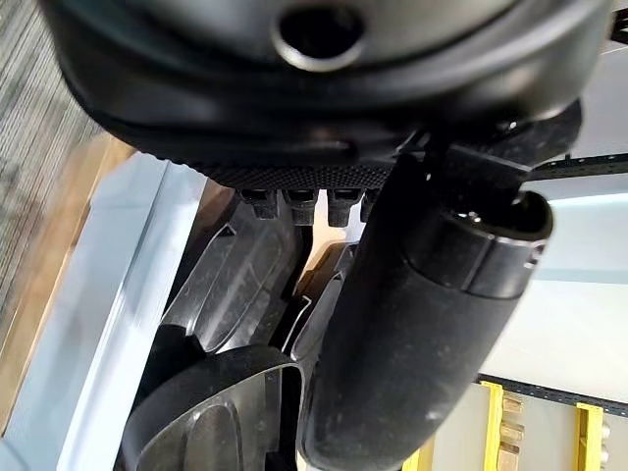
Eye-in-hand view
For this image, determine the depth of the surface at (251, 290).
=> 315mm
How far does the camera sit from the surface at (200, 143)?
=> 60mm
How far from the camera would you say the surface at (103, 372) is?
=> 203mm
From the camera's viewpoint, is the surface at (127, 275) closer in than the surface at (212, 149)? Answer yes or no.
=> No
how about the surface at (304, 419), is it farther than 40mm from the camera
Answer yes or no.
=> Yes
Depth of the surface at (258, 240) from the viewer?
=> 319mm
how far away is the surface at (258, 240) from the surface at (304, 419)
=> 241mm
